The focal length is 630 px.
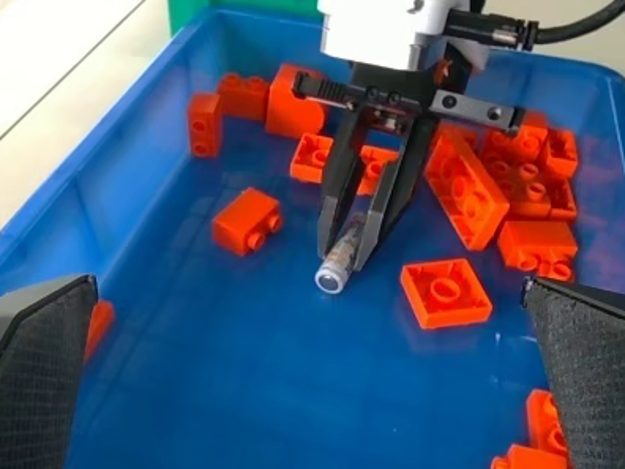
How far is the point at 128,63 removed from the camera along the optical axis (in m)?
0.422

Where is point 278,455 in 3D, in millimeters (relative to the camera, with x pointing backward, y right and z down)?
(-220, -12, 79)

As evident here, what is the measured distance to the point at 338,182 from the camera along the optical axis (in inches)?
11.17

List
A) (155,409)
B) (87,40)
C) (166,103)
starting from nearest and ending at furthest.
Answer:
(155,409) < (166,103) < (87,40)

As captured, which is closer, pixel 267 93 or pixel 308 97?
pixel 308 97

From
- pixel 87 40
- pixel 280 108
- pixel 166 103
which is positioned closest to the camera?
pixel 166 103

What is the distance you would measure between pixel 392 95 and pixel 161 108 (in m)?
0.113

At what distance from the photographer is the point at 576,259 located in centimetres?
29.0

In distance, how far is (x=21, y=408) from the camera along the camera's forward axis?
6.8 cm

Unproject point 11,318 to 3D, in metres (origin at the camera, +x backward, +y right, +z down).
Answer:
(-0.071, -0.036, 0.010)

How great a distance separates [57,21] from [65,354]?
45.5cm

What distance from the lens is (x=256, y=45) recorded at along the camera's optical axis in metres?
0.361

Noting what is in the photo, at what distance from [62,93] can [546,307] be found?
36.5cm

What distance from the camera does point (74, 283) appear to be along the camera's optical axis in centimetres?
8.9

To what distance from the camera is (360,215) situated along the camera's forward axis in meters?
0.297

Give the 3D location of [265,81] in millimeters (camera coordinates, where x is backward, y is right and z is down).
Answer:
(-371, -28, -91)

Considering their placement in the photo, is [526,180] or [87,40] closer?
[526,180]

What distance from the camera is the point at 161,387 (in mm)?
234

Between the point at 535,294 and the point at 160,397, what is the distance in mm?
167

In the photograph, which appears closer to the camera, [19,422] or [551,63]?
[19,422]

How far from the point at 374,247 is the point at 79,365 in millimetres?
199

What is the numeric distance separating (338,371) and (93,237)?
116 millimetres

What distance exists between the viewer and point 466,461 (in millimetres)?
224
